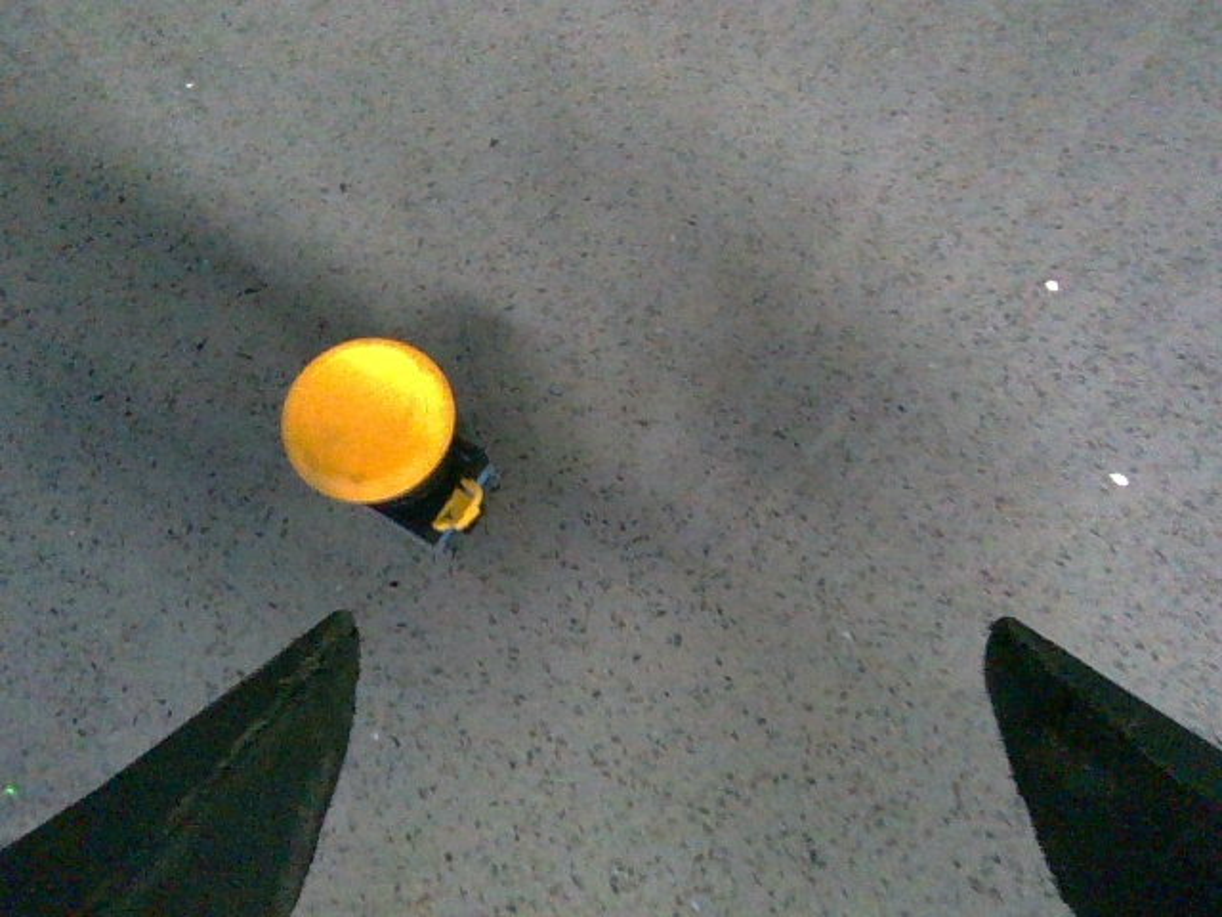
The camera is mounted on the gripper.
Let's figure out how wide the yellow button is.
About 4 cm.
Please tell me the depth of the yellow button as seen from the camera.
About 17 cm.
